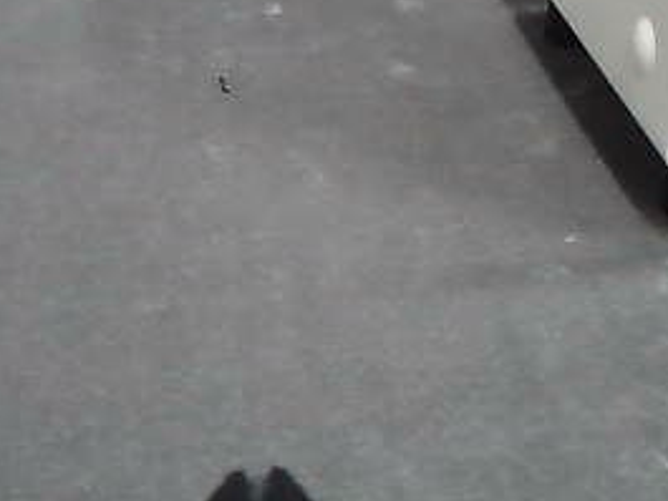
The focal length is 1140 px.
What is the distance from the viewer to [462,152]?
0.44 m

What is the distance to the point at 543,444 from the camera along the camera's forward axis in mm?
309

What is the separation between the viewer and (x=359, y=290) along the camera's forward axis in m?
0.36

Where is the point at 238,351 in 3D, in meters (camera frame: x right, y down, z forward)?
(-0.028, 0.030, 0.335)

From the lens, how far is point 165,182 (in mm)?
411

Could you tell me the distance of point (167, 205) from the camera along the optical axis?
40.0cm

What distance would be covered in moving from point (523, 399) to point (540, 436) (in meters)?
0.01

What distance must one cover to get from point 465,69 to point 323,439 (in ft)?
0.79

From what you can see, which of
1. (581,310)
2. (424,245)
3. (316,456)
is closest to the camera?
(316,456)

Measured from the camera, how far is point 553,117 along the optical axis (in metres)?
0.47

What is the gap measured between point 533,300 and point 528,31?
0.21 metres

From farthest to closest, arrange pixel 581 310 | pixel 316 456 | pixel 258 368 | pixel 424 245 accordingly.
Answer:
pixel 424 245 > pixel 581 310 > pixel 258 368 > pixel 316 456

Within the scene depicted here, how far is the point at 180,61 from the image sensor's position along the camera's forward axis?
498 millimetres

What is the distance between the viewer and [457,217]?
1.311 feet

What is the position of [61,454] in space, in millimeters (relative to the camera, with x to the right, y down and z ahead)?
(-71, 53, 296)

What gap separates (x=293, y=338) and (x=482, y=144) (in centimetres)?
14.1

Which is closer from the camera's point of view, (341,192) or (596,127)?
(341,192)

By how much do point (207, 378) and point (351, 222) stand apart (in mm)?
95

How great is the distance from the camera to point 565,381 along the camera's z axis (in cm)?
33.0

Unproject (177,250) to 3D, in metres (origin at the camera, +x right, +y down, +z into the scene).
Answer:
(-0.052, 0.000, 0.376)

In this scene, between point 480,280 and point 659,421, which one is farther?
point 480,280

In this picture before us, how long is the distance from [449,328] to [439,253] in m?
0.04

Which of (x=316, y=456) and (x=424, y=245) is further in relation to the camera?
(x=424, y=245)
